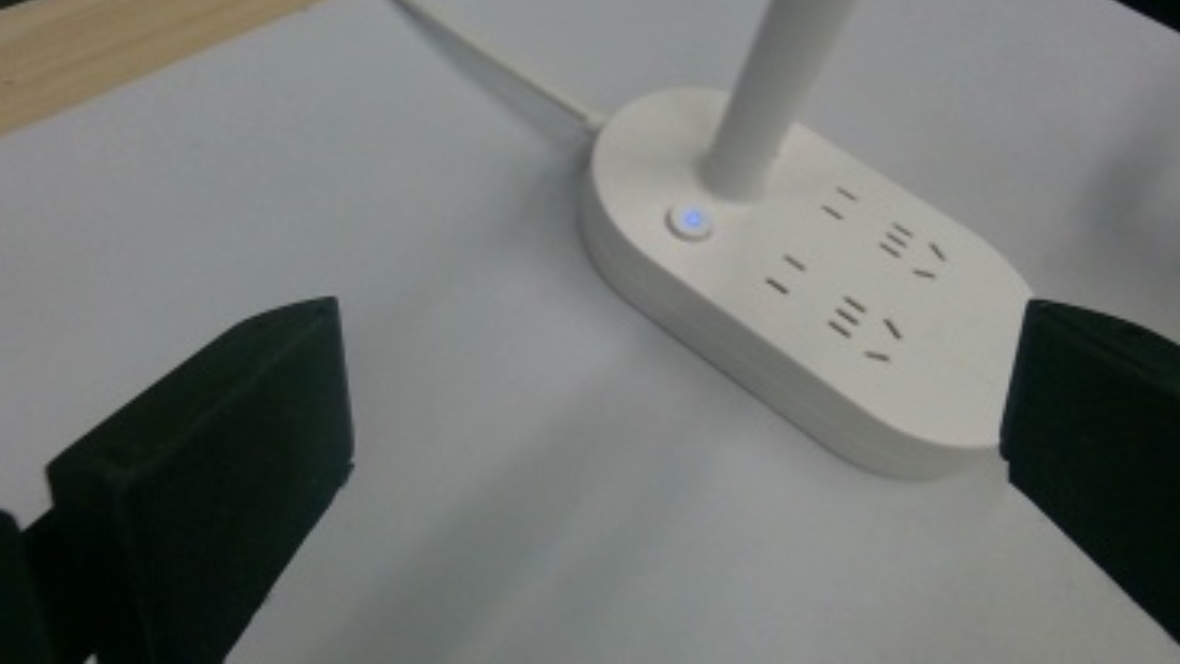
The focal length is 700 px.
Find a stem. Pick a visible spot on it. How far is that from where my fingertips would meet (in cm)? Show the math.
Where the fingertips would meet: pixel (669, 324), depth ≈ 11.4 cm
Stem: pixel (801, 27), depth ≈ 19.1 cm
Ahead = object depth - fingertip depth = 19.1 - 11.4 = 7.7 cm
Right of the fingertips ≈ 4.3 cm
Down from the fingertips ≈ -7.6 cm
Total distance = √(ahead² + right² + down²) = √(7.7² + 4.3² + (-7.6)²) = 11.6 cm
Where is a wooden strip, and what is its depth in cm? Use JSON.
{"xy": [169, 14], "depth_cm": 32.2}
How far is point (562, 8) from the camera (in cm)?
34.4
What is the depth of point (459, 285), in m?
0.248
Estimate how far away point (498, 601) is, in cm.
19.5
